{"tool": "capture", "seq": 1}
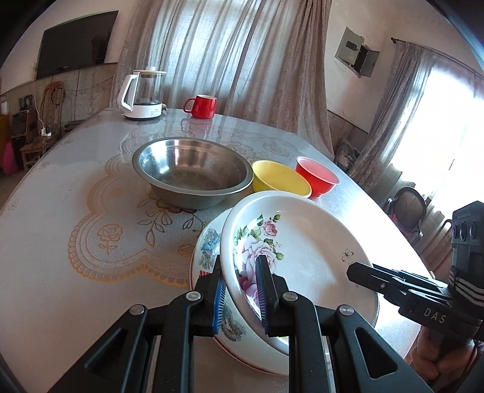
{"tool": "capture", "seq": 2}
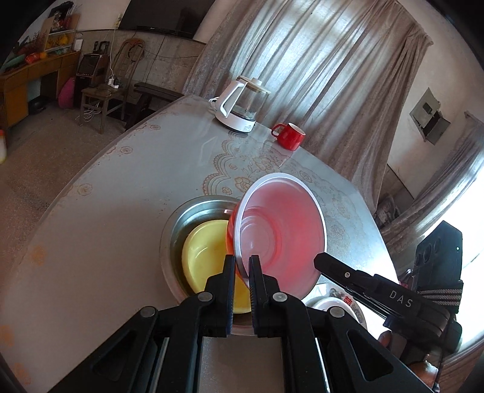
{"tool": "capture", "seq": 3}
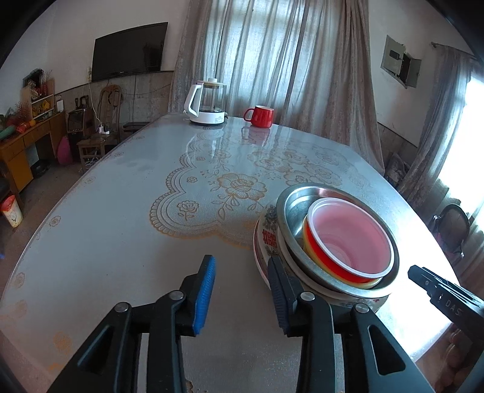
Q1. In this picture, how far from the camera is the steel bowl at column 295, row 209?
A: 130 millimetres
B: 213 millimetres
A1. B

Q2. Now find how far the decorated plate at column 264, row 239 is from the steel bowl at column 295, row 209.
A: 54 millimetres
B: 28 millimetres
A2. A

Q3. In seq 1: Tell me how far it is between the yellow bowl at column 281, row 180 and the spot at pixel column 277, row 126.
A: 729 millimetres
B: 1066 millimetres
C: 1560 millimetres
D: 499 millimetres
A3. C

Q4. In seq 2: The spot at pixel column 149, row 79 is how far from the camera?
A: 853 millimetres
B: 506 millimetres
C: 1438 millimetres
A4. C

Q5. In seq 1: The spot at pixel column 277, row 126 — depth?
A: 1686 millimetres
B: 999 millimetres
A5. A

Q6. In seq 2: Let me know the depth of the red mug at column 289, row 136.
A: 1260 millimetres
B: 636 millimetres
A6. B

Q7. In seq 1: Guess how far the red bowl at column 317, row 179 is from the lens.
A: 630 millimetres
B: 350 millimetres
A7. B

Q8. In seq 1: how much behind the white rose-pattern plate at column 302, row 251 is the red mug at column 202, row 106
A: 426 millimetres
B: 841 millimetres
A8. A

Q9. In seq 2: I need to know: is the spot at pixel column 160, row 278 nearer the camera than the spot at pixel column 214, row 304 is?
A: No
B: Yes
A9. A

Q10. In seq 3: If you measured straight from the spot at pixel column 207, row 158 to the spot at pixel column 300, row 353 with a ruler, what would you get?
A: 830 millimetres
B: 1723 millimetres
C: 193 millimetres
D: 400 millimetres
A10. D

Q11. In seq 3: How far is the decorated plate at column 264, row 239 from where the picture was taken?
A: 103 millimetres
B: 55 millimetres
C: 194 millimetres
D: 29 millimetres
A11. C

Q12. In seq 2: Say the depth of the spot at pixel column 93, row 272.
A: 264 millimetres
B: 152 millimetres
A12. B

